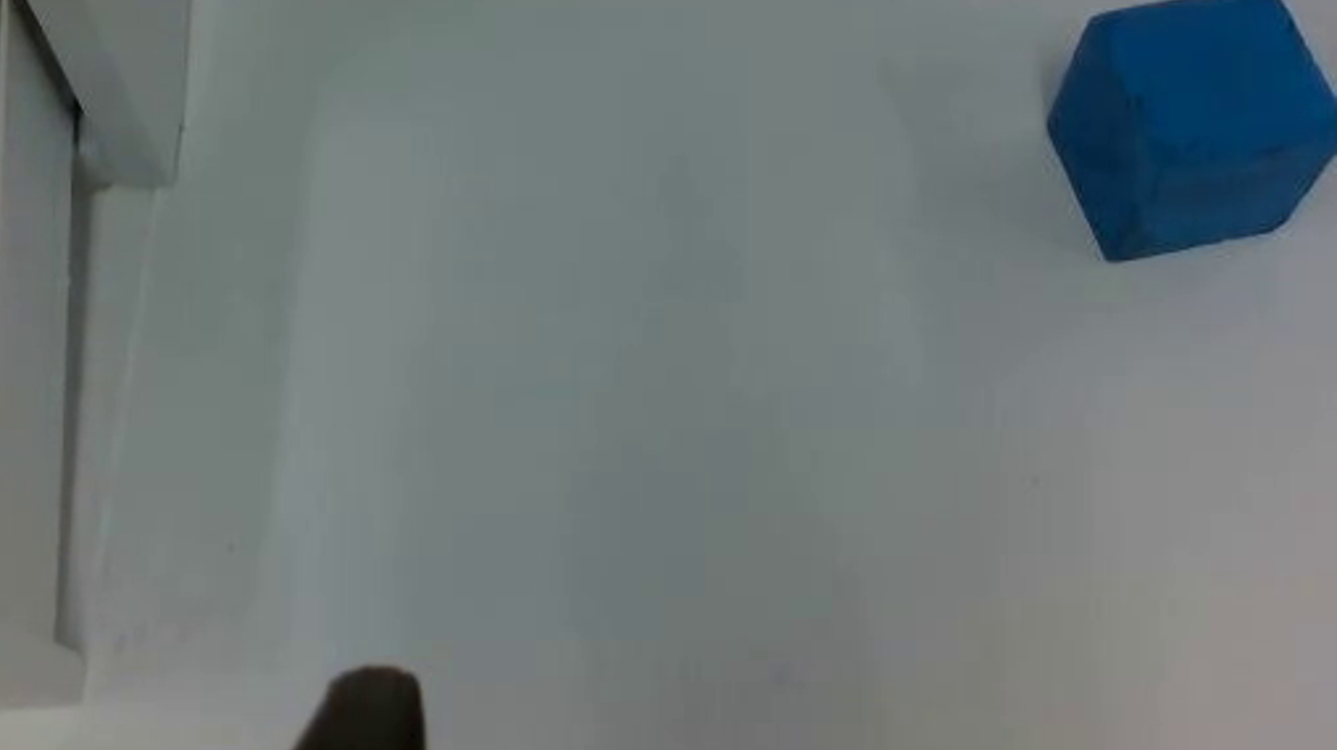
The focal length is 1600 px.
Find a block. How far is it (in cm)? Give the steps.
Pixel: (1193, 119)
Edge pixels: (1168, 1), (1216, 244)
Apparent size = √((1216 - 1168)² + (244 - 1)²) = 248 px
Actual size ≈ 6.9 cm
Distance = focal length × actual size / apparent size = 1600 × 6.9 / 248 = 44.5 cm
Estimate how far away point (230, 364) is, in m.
0.45
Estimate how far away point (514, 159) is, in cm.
47.2
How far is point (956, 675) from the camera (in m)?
0.40
